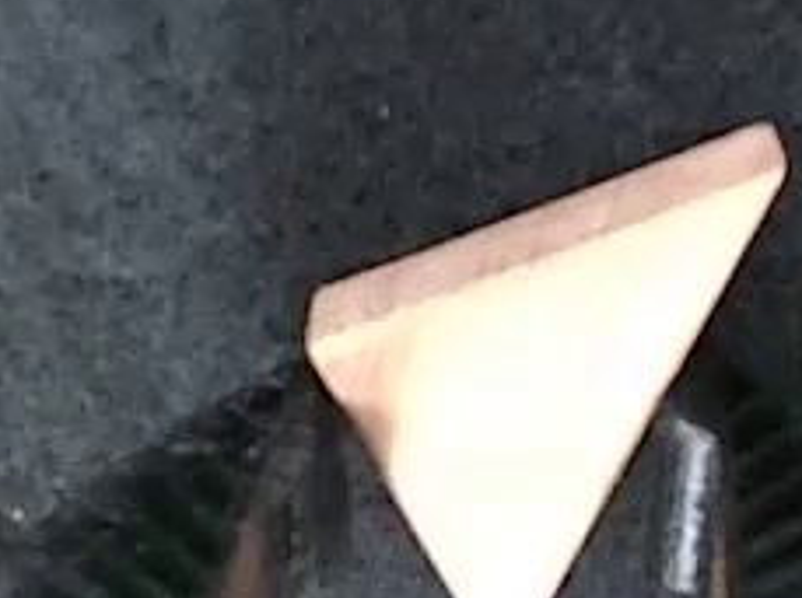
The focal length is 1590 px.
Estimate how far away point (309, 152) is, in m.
0.115
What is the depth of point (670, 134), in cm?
11.3
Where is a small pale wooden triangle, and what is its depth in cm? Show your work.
Location: (499, 361)
Edge pixels: (390, 264), (653, 409)
Span in the image = sqrt((653 - 390)^2 + (409 - 264)^2) = 300 px
Actual span ≈ 2.3 cm
Depth = focal length * actual span / span in the image = 1590 * 2.3 / 300 = 12.2 cm
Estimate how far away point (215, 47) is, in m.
0.112
